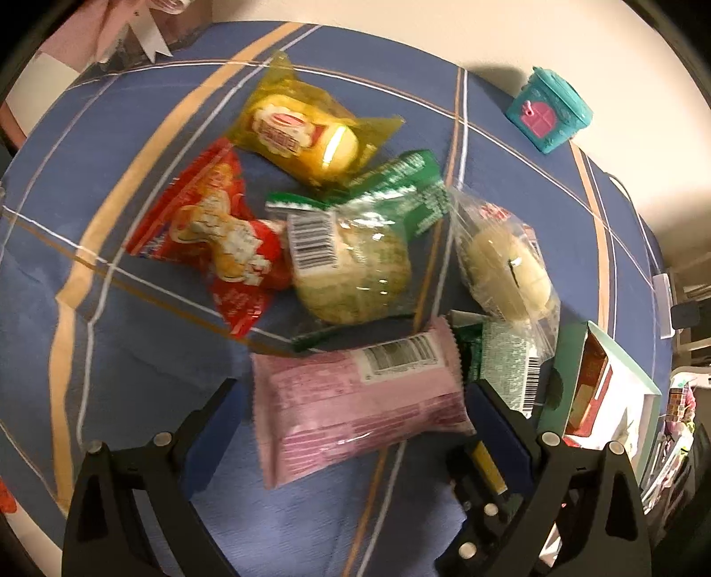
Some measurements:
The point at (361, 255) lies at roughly 0.110 metres from the camera.
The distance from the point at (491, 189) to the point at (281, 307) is 0.179 metres.
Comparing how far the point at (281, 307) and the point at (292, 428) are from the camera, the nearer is the point at (292, 428).
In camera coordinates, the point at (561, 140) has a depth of 0.193 metres.
